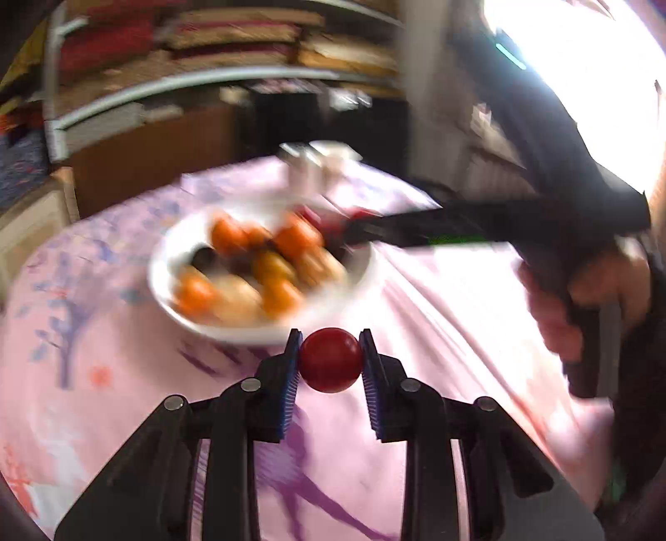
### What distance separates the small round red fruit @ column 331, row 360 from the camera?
4.2 inches

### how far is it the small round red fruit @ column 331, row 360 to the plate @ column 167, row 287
7.9 inches

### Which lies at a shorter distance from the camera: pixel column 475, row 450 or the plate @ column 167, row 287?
pixel column 475, row 450

